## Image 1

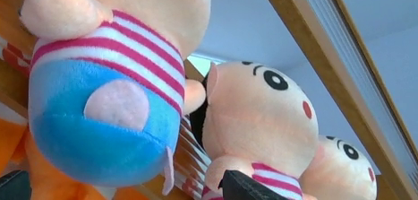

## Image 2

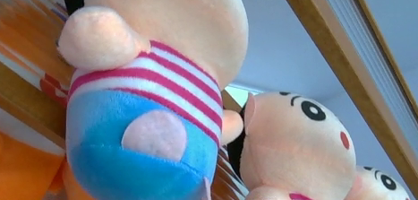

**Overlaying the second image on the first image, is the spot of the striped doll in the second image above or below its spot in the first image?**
below

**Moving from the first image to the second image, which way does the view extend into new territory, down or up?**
up

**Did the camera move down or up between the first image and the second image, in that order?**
up

